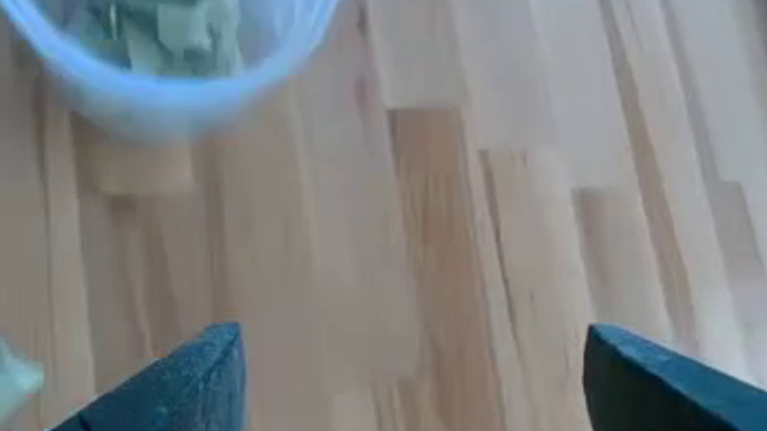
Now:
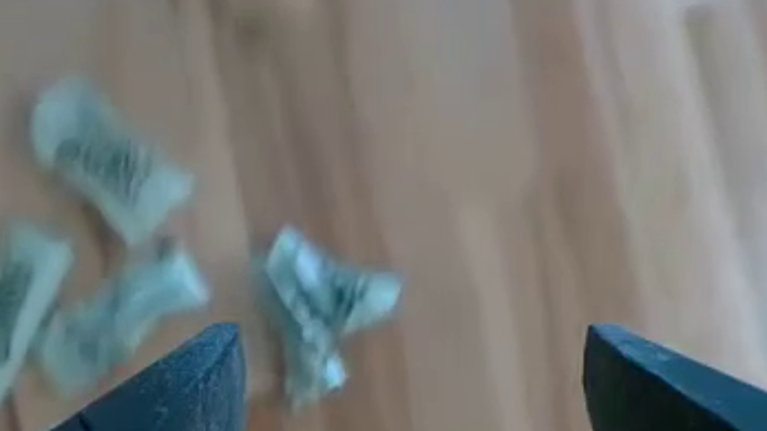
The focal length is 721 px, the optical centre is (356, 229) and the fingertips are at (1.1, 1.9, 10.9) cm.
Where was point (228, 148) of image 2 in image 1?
[86, 333]
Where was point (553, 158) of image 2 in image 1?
[433, 341]
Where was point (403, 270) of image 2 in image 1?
out of view
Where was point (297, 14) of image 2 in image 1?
[173, 188]
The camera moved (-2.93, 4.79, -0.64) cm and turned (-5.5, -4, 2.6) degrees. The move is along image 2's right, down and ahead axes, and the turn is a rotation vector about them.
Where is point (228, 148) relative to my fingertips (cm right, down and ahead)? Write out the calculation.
Match in image 1: (86, 333)
Lens distortion: small
Without the rotation = (86, 333) rotated by (5.5, 4, -2.6) degrees = (148, 272)
Shift in y = 272 - 148 = 124 px
Pixels from centre = 272 - 229 = 43 px
Depth = (focal length * move down - pixels from centre * move ahead) / shift = (721 * 4.79 - 43 * (-0.64)) / 124 = (3453.59 - (-27.52)) / 124 = 3481.11 / 124 = 28.1 cm
Right of the camera = (x - centre x) * depth / focal length = (228 - 356) * 28.1 / 721 = -5.0 cm
Down from the camera = (y - centre y) * depth / focal length = (148 - 229) * 28.1 / 721 = -3.2 cm
From the fingertips = (right, down, depth) - fingertips = (-5.0, -3.2, 28.1) - (1.1, 1.9, 10.9) = (-6.1, -5.1, 17.2) cm
Is that point where the fingertips would close? no
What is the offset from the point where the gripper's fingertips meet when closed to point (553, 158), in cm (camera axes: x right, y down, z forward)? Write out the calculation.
Match in image 1: (433, 341)
Lens distortion: small
Without the rotation = (433, 341) rotated by (5.5, 4, -2.6) degrees = (487, 267)
Shift in y = 267 - 158 = 109 px
Pixels from centre = 267 - 229 = 38 px
Depth = (focal length * move down - pixels from centre * move ahead) / shift = (721 * 4.79 - 38 * (-0.64)) / 109 = (3453.59 - (-24.32)) / 109 = 3477.91 / 109 = 31.9 cm
Right of the camera = (x - centre x) * depth / focal length = (553 - 356) * 31.9 / 721 = 8.7 cm
Down from the camera = (y - centre y) * depth / focal length = (158 - 229) * 31.9 / 721 = -3.1 cm
From the fingertips = (right, down, depth) - fingertips = (8.7, -3.1, 31.9) - (1.1, 1.9, 10.9) = (7.6, -5.0, 21.0) cm
Is that point where the fingertips would close? no
